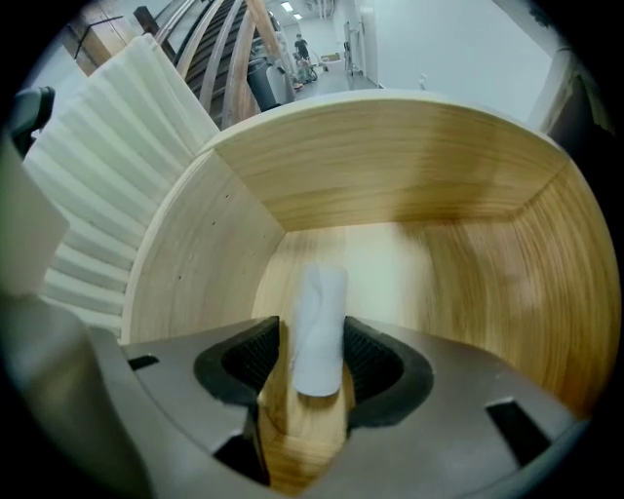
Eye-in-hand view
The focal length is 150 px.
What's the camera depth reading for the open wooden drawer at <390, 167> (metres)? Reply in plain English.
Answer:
Approximately 0.069 m.
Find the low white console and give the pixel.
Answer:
There isn't a low white console in this view.
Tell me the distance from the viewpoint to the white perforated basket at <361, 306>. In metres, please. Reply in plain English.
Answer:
There isn't a white perforated basket in this view.
